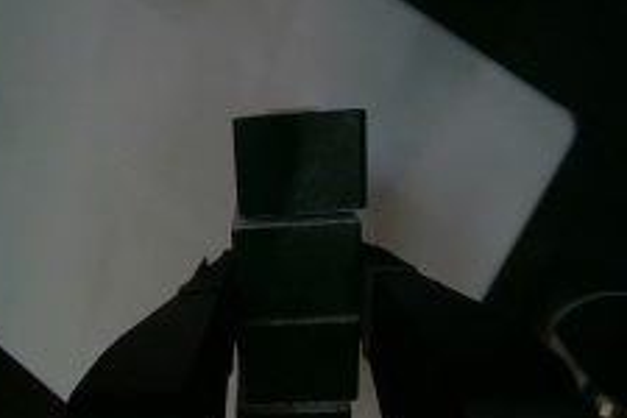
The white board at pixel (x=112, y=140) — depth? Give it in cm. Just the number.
26.9
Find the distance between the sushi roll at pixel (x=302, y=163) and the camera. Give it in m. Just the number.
0.120
